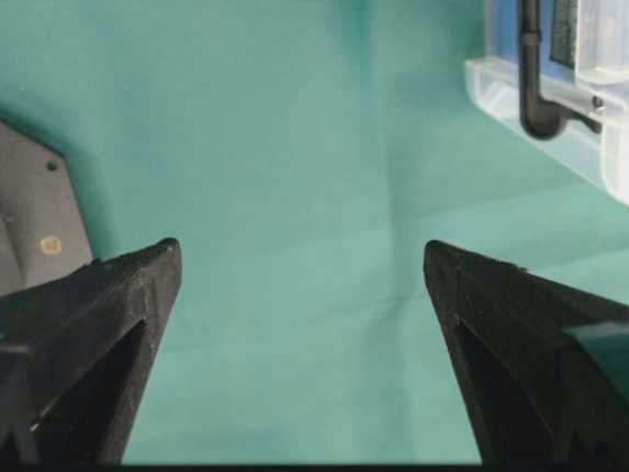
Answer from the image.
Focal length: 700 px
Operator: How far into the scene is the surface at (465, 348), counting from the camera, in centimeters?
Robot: 14.0
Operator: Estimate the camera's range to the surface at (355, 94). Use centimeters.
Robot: 41.0
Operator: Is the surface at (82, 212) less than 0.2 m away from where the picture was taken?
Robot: No
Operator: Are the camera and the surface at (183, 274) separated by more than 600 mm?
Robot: No
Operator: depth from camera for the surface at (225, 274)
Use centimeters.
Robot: 43.9
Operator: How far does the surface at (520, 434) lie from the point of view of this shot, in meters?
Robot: 0.126
